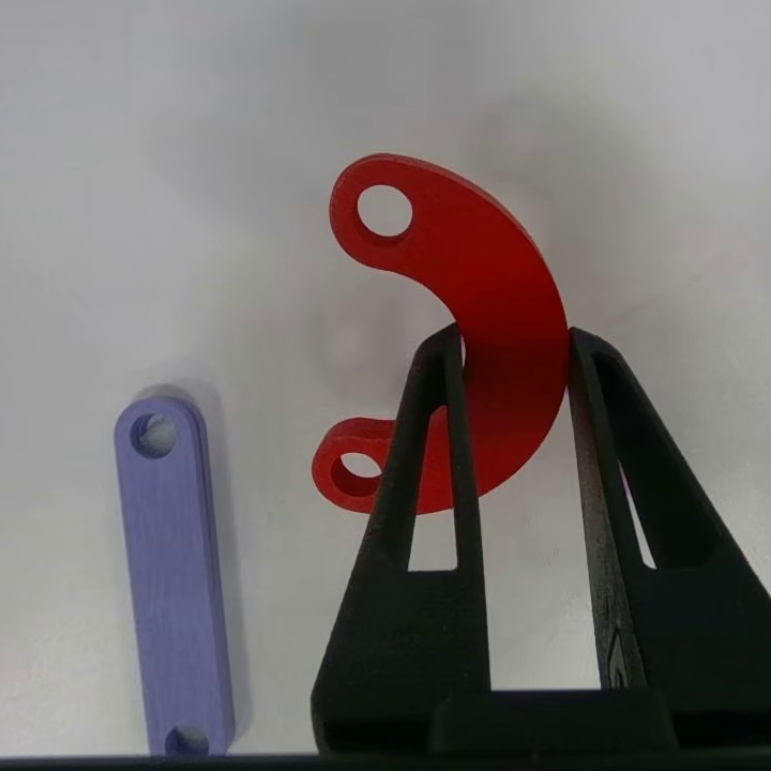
From the camera, how far is the red curve near (474,320)?

12.3cm.

From this vantage point, how far off is the purple bar near (172,573)?

The camera is 15.6cm from the purple bar near (172,573).

Is the purple bar near (172,573) more than 3.4cm wide, edge to edge? Reply YES or NO.

NO

